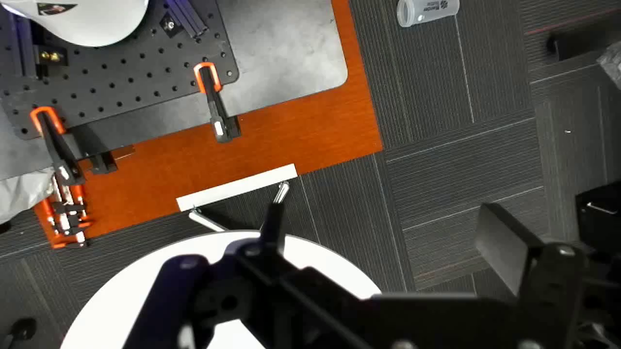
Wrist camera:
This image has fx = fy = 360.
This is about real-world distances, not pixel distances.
distance between the point at 360,133 and the point at 580,114 = 94 cm.
camera-nearest of the point at 580,114 and the point at 360,133 = The point at 360,133.
estimated 3D distance, the point at 37,303 to the point at 71,202 = 46 cm.
closer to camera (the point at 539,71 vs the point at 162,311) = The point at 162,311.
the point at 71,202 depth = 123 cm.
measured depth of the point at 359,202 = 140 cm.
lens-to-point at 37,303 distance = 135 cm.
